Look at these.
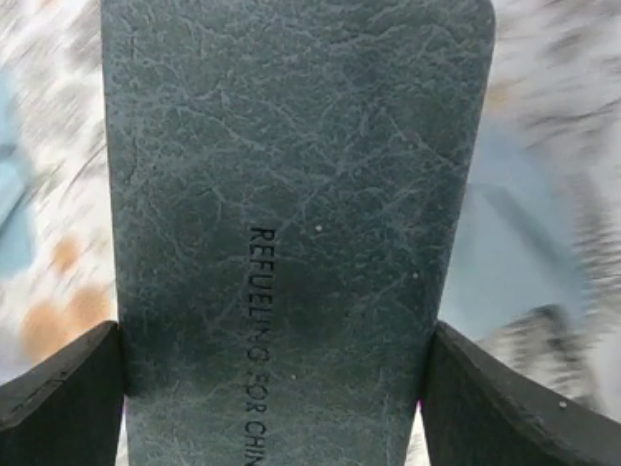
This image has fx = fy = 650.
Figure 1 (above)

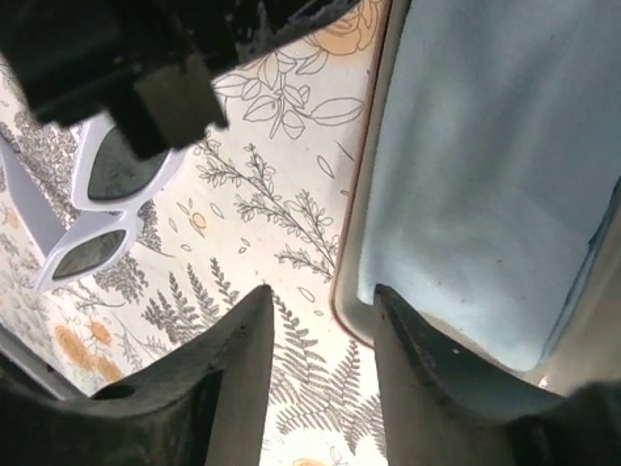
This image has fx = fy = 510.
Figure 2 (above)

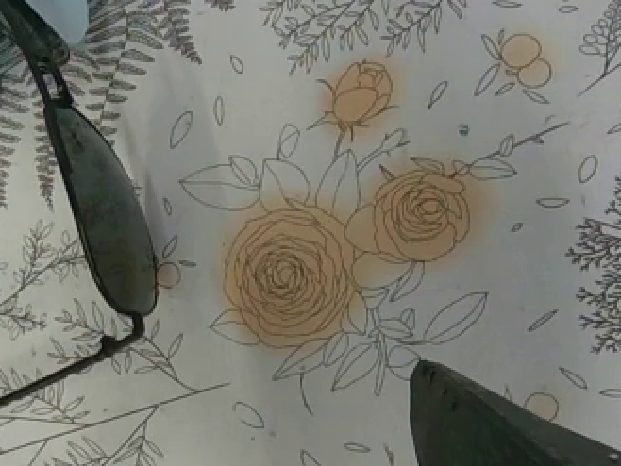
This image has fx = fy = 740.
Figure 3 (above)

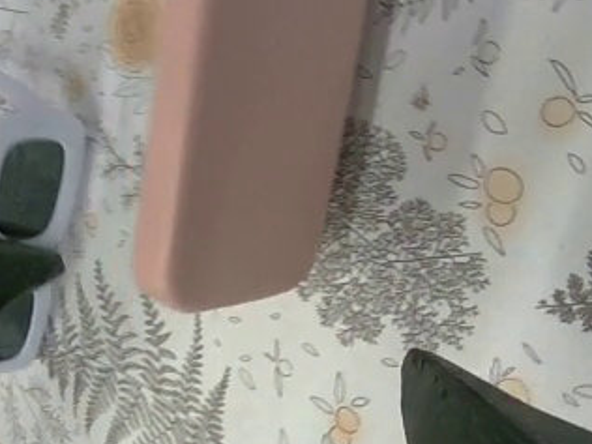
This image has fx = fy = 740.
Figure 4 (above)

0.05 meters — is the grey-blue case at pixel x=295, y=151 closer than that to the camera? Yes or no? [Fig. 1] No.
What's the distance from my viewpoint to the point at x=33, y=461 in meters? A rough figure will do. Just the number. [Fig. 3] 0.23
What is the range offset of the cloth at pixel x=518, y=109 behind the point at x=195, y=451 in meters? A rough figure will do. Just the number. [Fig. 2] 0.06
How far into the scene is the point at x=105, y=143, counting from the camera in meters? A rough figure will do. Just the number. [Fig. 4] 0.34
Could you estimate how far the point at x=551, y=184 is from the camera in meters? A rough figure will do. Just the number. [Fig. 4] 0.21
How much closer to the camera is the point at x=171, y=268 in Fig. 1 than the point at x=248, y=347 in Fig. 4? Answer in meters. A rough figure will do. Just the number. 0.16
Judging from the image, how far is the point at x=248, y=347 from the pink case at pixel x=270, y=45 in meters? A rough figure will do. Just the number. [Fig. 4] 0.13
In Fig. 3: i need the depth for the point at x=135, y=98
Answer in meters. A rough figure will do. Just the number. 0.24
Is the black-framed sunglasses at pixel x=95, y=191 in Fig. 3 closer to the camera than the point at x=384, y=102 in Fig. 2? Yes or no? No.
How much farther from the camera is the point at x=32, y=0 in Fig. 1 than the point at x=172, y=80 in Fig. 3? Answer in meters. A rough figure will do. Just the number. 0.18
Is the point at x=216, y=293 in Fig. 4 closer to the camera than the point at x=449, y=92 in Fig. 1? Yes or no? No.
